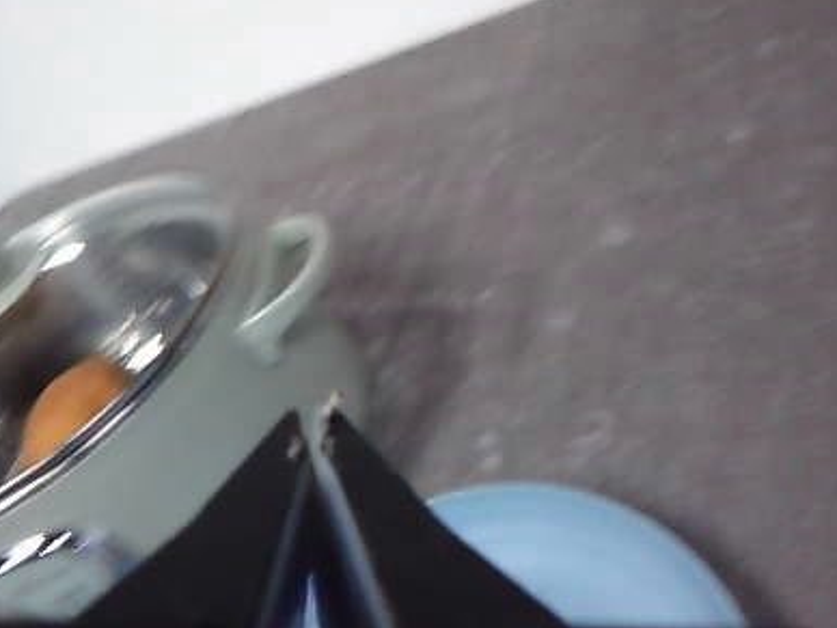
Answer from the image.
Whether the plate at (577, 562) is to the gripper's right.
yes
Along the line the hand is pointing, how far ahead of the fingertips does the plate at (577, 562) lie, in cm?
18.1 centimeters
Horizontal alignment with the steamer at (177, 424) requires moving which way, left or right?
left
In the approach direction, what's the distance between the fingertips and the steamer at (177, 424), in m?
0.207 meters
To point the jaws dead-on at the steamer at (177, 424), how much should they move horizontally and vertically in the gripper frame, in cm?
left 5.1 centimeters; down 12.5 centimeters
